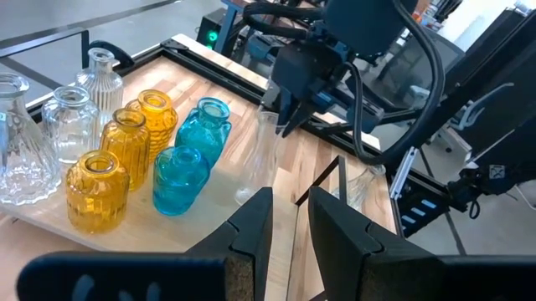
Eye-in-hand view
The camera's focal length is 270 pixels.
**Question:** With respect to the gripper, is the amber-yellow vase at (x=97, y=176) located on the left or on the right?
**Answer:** Hmm, left.

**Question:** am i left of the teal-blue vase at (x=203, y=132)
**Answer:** No

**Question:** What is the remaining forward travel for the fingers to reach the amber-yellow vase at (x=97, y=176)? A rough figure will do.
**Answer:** About 15cm, forward only.

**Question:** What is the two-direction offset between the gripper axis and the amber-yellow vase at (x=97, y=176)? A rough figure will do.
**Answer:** The gripper should go 18cm to the left and 6cm down.

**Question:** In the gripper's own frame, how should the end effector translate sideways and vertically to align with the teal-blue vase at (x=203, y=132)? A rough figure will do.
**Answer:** In the gripper's frame, pointing the fingers straight at the teal-blue vase at (x=203, y=132) calls for a shift of 10cm to the left and 4cm down.

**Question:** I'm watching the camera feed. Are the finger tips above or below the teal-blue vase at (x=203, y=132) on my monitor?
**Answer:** The finger tips appear below the teal-blue vase at (x=203, y=132) in the camera image.

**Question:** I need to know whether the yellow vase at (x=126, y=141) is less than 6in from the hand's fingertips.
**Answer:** No

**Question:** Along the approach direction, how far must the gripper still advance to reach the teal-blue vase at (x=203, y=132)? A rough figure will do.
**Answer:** The teal-blue vase at (x=203, y=132): 26cm.

